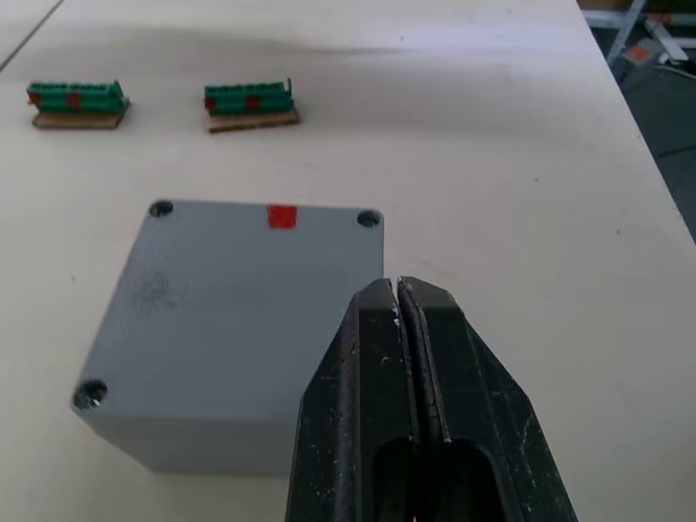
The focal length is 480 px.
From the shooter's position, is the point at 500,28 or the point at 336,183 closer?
the point at 336,183

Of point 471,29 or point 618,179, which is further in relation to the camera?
point 471,29

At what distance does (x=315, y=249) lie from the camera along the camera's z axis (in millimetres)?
139

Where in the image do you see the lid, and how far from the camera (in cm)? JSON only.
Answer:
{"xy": [235, 300], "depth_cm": 12.7}

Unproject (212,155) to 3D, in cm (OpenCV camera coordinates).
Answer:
(-7.0, -5.4, 24.4)

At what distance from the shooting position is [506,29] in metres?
0.340

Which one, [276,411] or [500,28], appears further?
[500,28]

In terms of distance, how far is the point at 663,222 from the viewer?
23.2 centimetres

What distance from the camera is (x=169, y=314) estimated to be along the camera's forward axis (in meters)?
0.123

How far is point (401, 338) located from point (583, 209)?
19.8 cm

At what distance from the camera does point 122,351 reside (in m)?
0.117

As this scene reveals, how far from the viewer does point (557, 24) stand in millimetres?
349

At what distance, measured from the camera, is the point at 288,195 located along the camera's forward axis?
0.229m

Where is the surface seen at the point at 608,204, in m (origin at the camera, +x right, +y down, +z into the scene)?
(0.131, -0.028, 0.237)

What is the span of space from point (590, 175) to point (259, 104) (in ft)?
0.592

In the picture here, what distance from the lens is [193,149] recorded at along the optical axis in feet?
0.807

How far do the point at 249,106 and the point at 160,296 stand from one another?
15.8 cm

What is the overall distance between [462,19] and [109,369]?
13.24 inches
